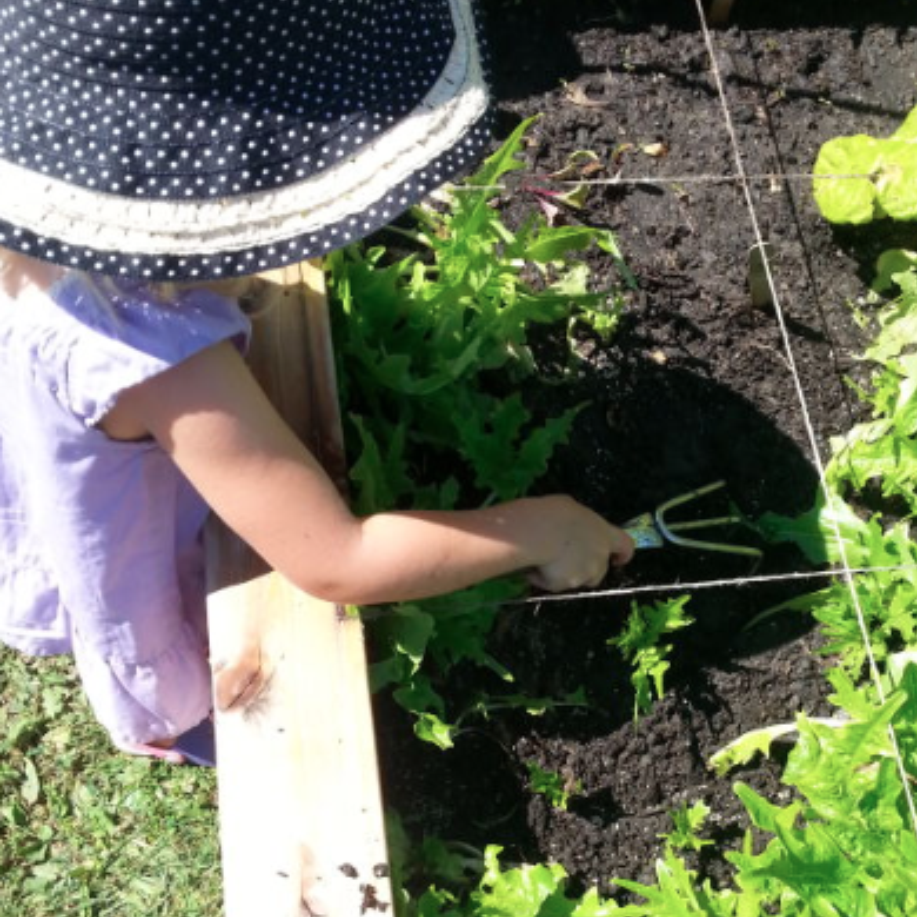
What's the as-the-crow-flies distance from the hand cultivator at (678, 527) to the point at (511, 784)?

0.25 m.

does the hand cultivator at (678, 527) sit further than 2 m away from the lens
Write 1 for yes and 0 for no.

0

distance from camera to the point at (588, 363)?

1.77 m.

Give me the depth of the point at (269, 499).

1.33 m.

